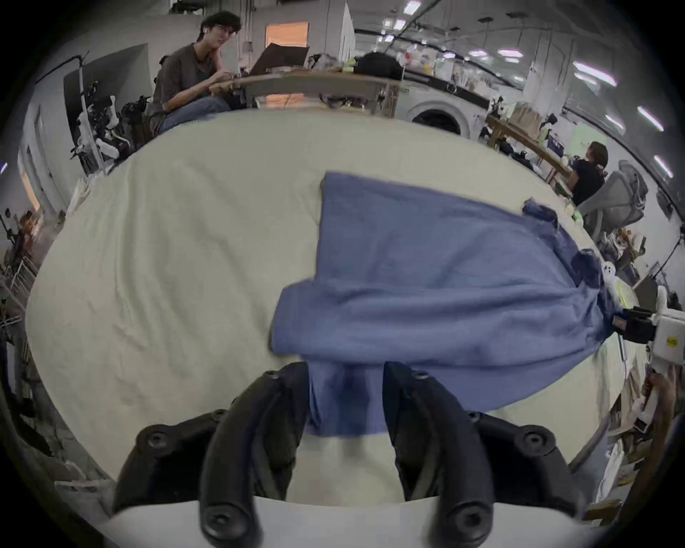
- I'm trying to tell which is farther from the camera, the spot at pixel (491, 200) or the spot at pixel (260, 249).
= spot at pixel (491, 200)
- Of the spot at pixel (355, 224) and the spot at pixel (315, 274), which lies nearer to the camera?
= spot at pixel (315, 274)
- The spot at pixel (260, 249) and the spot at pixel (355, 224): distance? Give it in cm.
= 10.1
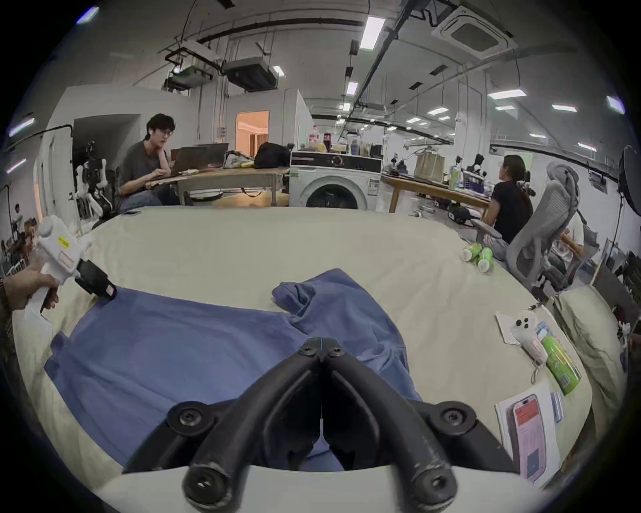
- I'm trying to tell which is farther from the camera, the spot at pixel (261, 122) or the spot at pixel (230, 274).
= spot at pixel (261, 122)
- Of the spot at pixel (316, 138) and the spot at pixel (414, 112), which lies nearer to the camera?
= spot at pixel (316, 138)
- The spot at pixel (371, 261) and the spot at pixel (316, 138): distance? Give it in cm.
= 129.7
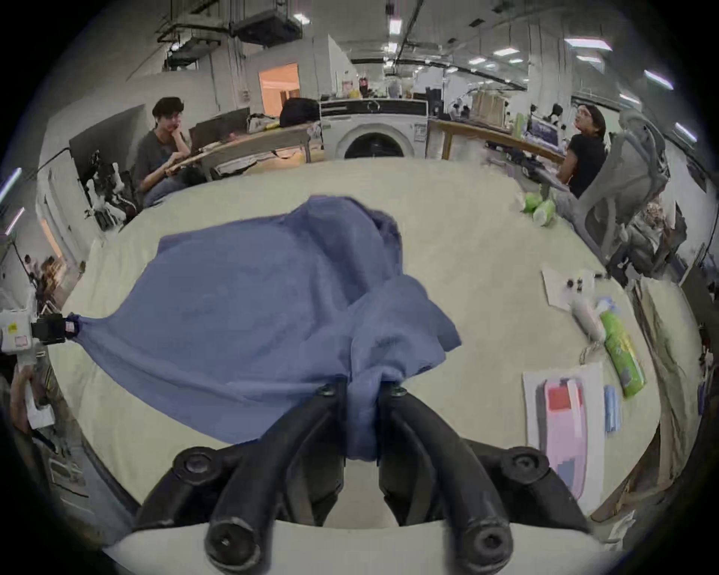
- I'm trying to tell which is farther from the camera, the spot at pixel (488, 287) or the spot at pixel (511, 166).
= spot at pixel (511, 166)
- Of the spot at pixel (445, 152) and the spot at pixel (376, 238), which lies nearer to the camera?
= spot at pixel (376, 238)
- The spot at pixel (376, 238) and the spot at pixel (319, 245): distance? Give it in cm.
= 9.6
